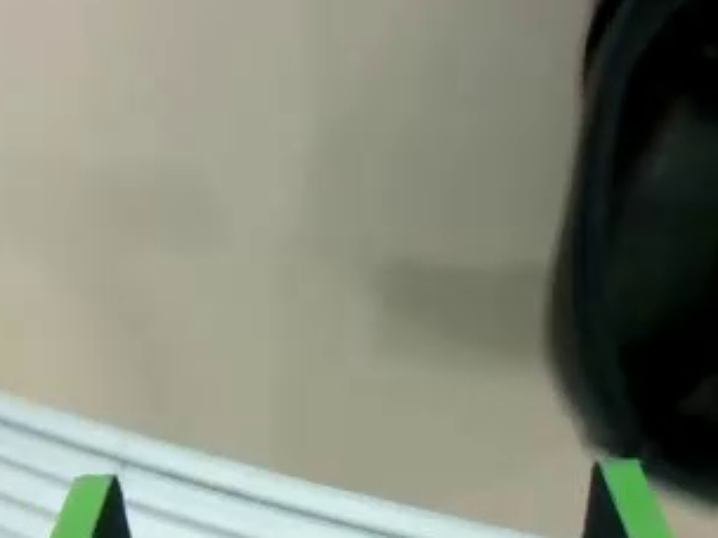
Query: How far is the spot at 53,385 from me, looking through this camera (meters)? Reply in plain English.
Result: The spot at 53,385 lies at roughly 0.329 metres from the camera.
Query: Tell me if the spot at 197,421 is nearer to the camera than 0.4 metres. (yes/no)
Result: Yes
Query: Let me check the distance from the spot at 331,409 to the table at pixel 64,15. Report lengths in meters. Reply in plain English.
Result: The spot at 331,409 and the table at pixel 64,15 are 0.170 metres apart.
Query: is the camera less than 0.18 metres away from the spot at 487,336
(yes/no)
Result: No
